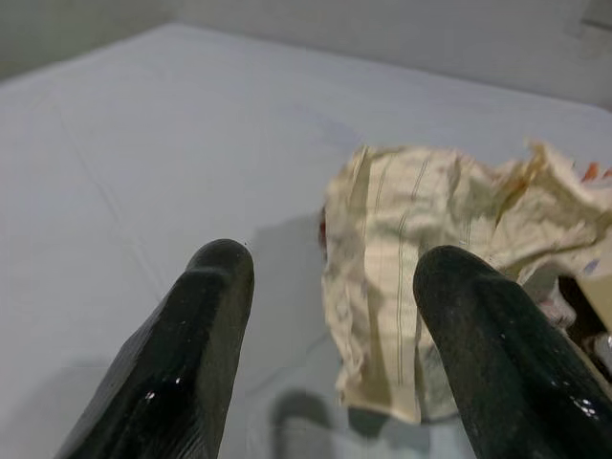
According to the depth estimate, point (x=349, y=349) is 128 mm from the camera.
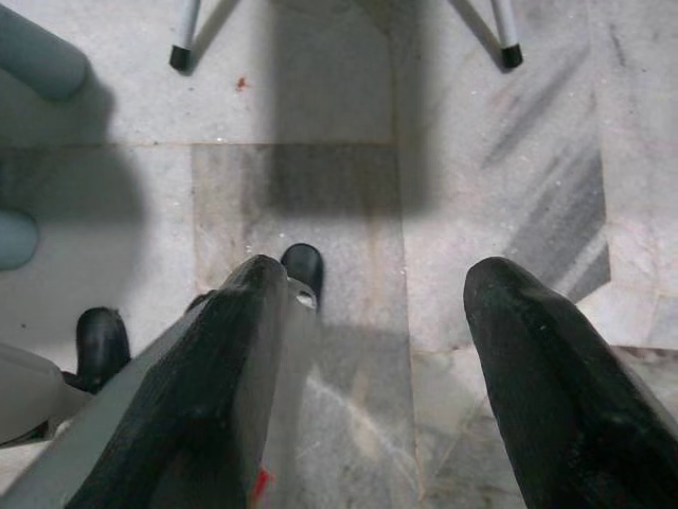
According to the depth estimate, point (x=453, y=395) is 649 mm from the camera.
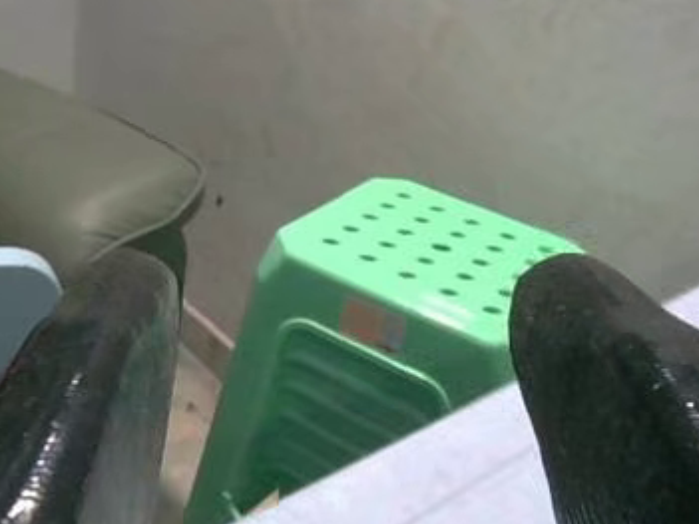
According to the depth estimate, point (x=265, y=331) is 739 mm from the camera.
